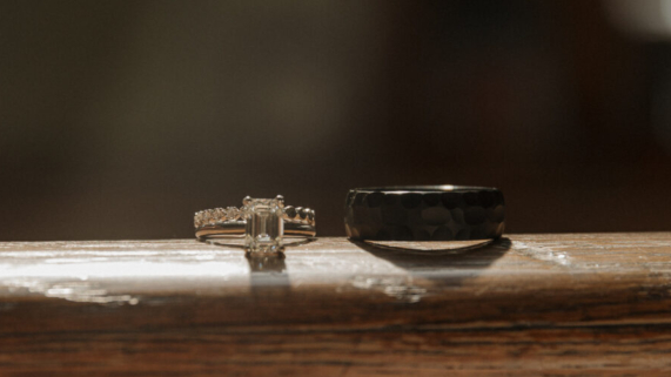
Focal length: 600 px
Nearer to camera: the pave diamond band at pixel column 239, row 216, or the diamond engagement ring at pixel column 256, row 223?
A: the pave diamond band B: the diamond engagement ring
Answer: B
If I drew a straight line from the hammered black ring at pixel column 424, row 213 to the diamond engagement ring at pixel column 256, row 223, how long would it be?
A: 23 mm B: 41 mm
Answer: A
Could you check if the hammered black ring at pixel column 424, row 213 is closer to the camera than 40 mm?
A: No B: Yes
Answer: A
How much distance separates the camera from the emerald cut diamond at pixel column 263, row 224?
A: 152 mm B: 280 mm C: 514 mm D: 83 mm
Answer: D
Report the point-to-point distance between the pave diamond band at pixel column 239, row 216 and the emerald cut diamond at pixel column 263, row 224. Use mm. A rough figure will do.
Answer: 21 mm
